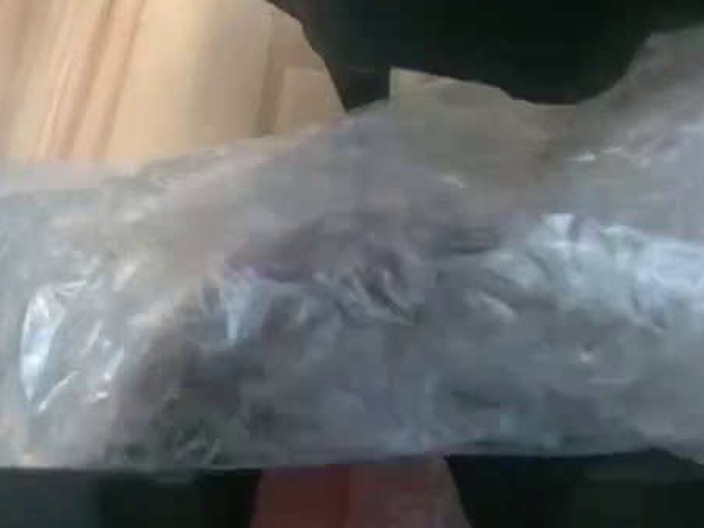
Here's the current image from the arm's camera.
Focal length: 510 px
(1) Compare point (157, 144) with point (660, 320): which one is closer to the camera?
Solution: point (660, 320)
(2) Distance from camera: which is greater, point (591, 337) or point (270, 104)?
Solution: point (270, 104)
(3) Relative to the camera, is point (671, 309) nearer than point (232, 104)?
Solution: yes
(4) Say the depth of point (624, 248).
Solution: 0.089 meters
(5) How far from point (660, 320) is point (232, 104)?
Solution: 0.164 meters
